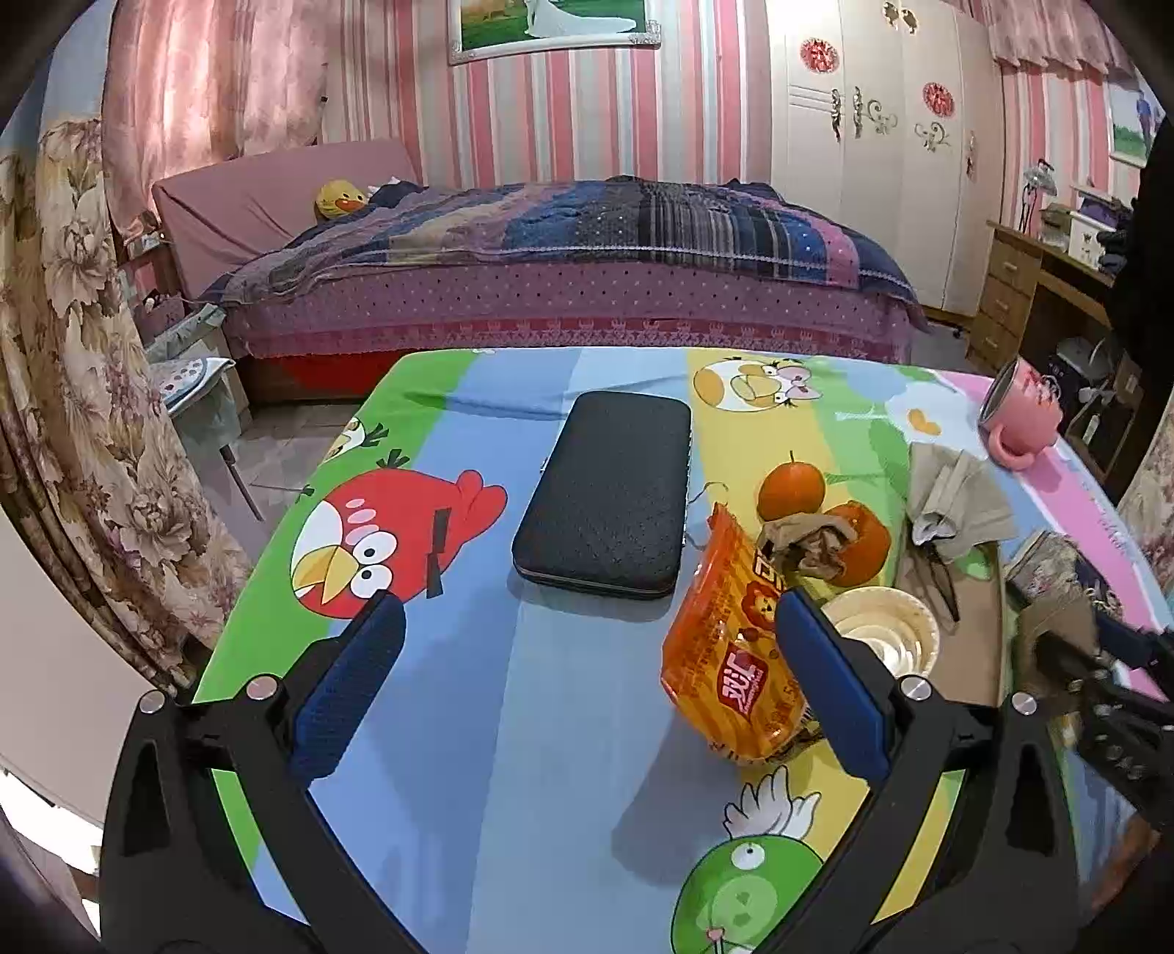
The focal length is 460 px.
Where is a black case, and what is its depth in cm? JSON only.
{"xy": [610, 500], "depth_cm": 23.5}
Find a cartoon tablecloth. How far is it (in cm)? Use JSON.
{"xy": [456, 703], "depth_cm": 16.4}
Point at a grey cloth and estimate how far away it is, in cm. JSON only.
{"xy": [953, 490], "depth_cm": 19.5}
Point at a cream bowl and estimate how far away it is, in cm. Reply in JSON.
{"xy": [881, 631], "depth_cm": 15.0}
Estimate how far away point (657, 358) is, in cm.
38.1
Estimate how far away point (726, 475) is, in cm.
26.8
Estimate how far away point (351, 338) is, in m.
1.12
